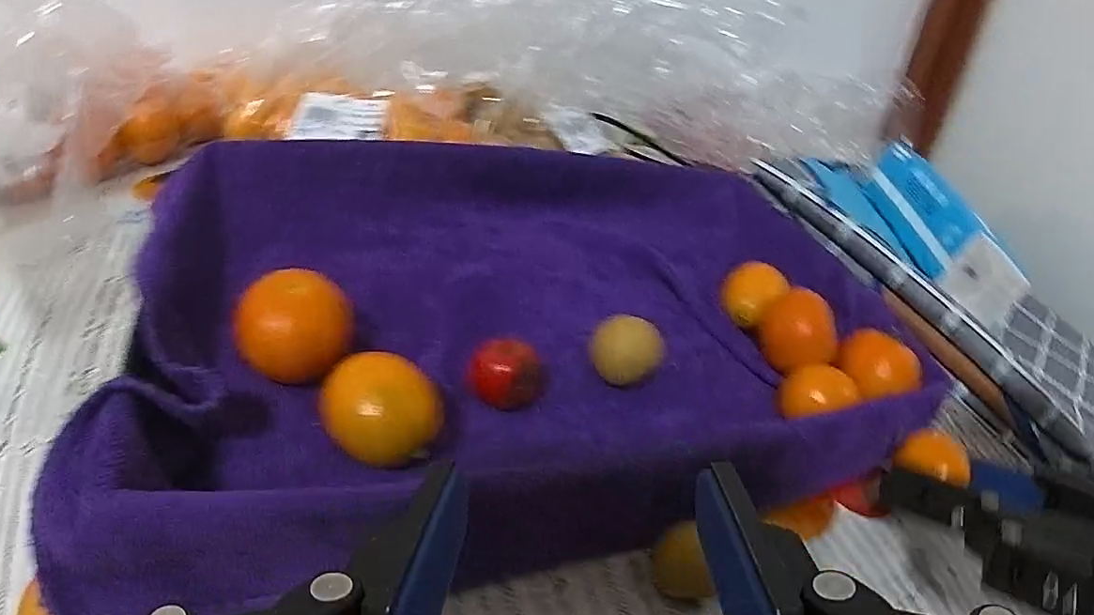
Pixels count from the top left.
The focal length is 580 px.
If I put my fingers on the right side of the small red fruit located at [504, 374], from the camera's view, are they between the small red fruit located at [504, 374] and the orange located at [296, 327]? -> No.
Would the purple towel located at [202, 522] be left of centre in a horizontally flipped copy of this image? -> No.
If things can only be pushed leftward in the camera's view, which of the tan-brown round fruit located at [624, 344] or the orange located at [296, 327] should be pushed to widen the gap between them? -> The orange.
